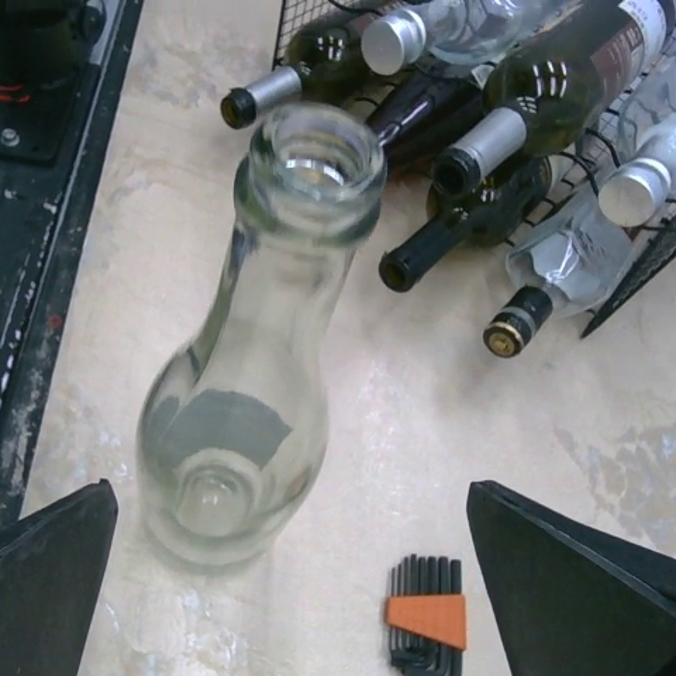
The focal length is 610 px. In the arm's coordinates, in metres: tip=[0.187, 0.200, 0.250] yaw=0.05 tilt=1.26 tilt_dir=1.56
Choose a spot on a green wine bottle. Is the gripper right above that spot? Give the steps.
Green wine bottle: at (552, 85)
Going straight down, the gripper lands at: (209, 611)
Gap right in the image ~ 0.185 m
Gap up in the image ~ 0.296 m
Image right, in the arm's axes = (cos(yaw), sin(yaw)) = (cos(0.05), sin(0.05)) = (0.999, 0.050)
Image up, in the arm's axes = (-sin(yaw), cos(yaw)) = (-0.050, 0.999)
Move = gap right * image right + gap up * image up = 0.185 * (0.999, 0.050) + 0.296 * (-0.050, 0.999) = (0.170, 0.305) m
Goal = tip + move = (0.187, 0.200) + (0.170, 0.305) = (0.357, 0.505) m
Distance to move = sqrt(0.170**2 + 0.305**2) = 0.349 m
Lined up (within 0.02 m)? 0.349 >= 0.02, so no
